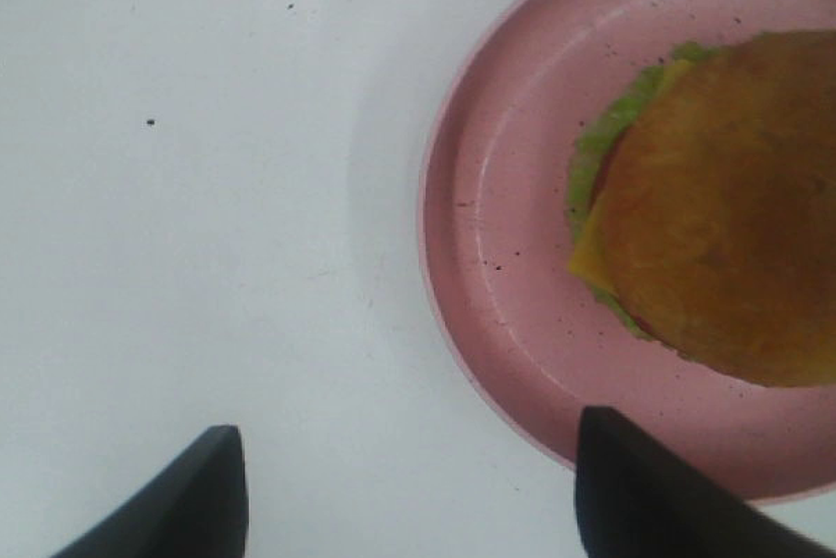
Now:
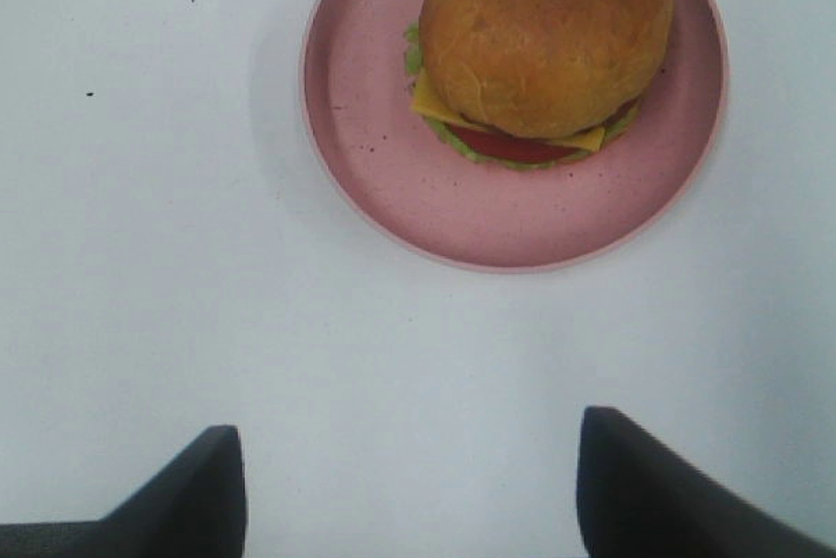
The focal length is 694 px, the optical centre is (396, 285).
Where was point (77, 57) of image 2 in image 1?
[135, 69]
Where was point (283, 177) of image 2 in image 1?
[380, 277]
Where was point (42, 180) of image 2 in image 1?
[89, 226]
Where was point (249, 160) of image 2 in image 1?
[341, 247]
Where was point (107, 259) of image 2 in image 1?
[162, 339]
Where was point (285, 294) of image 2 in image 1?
[367, 423]
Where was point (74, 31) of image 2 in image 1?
[133, 30]
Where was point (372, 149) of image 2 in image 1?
[499, 265]
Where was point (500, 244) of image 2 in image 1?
[647, 424]
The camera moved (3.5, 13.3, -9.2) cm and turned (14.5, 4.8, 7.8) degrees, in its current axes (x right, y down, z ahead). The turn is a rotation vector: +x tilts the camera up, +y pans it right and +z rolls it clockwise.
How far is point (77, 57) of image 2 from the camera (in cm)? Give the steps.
Same point in image 1: (135, 69)
Lens distortion: small
Without the rotation = (135, 69) rotated by (-14.5, -4.8, -7.8) degrees = (63, 287)
Disparity in y = 287 − 57 = 230 px
Pixels from centre = 287 − 285 = 2 px
Depth = (focal length × move down − pixels from centre × move ahead) / disparity = (694 × 13.3 − 2 × (-9.2)) / 230 = (9230.2 − (-18.4)) / 230 = 9248.6 / 230 = 40.2 cm
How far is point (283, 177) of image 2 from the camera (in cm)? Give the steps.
Same point in image 1: (380, 277)
Lens distortion: small
Without the rotation = (380, 277) rotated by (-14.5, -4.8, -7.8) degrees = (331, 462)
Disparity in y = 462 − 177 = 285 px
Pixels from centre = 462 − 285 = 177 px
Depth = (focal length × move down − pixels from centre × move ahead) / disparity = (694 × 13.3 − 177 × (-9.2)) / 285 = (9230.2 − (-1628.4)) / 285 = 10858.6 / 285 = 38.1 cm
